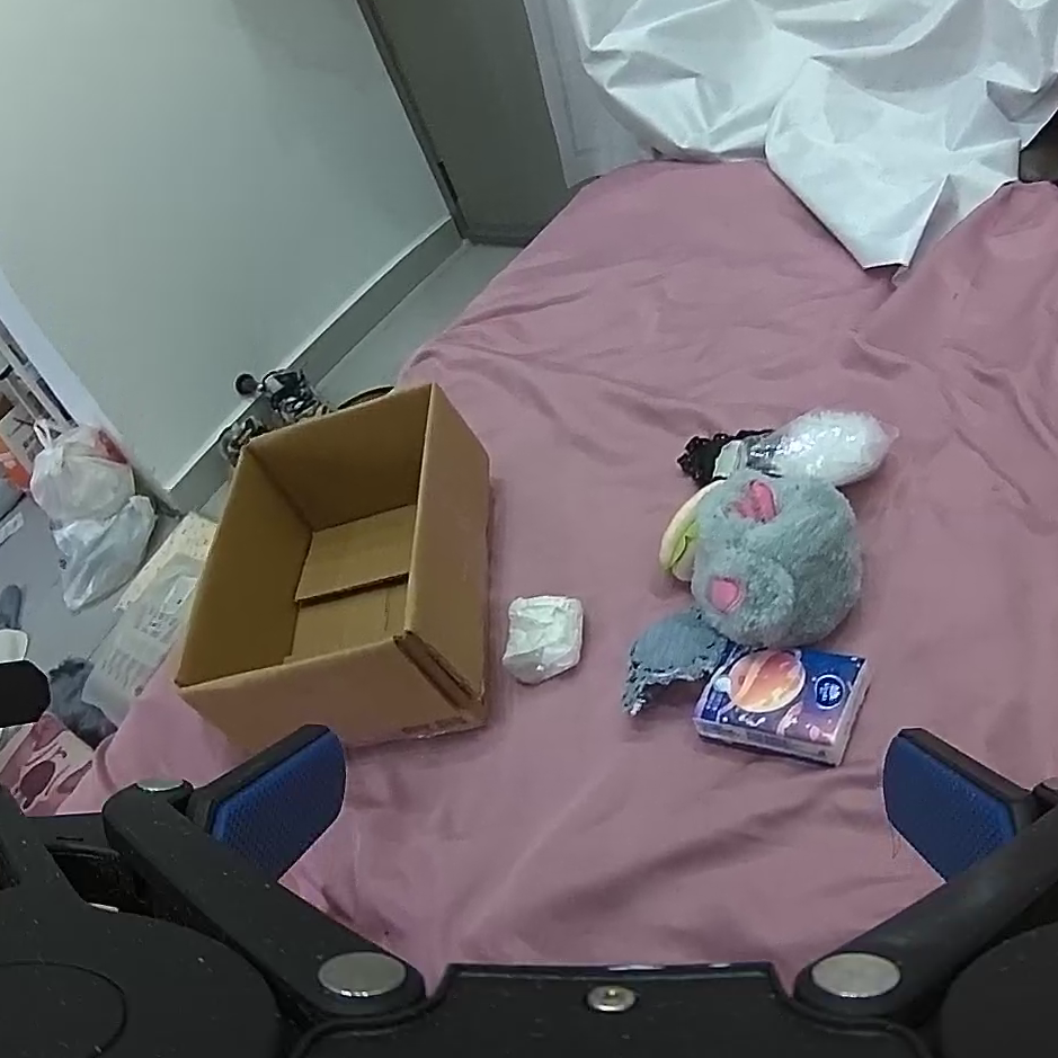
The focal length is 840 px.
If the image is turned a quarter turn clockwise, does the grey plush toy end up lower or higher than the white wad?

lower

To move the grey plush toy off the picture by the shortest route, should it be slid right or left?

right

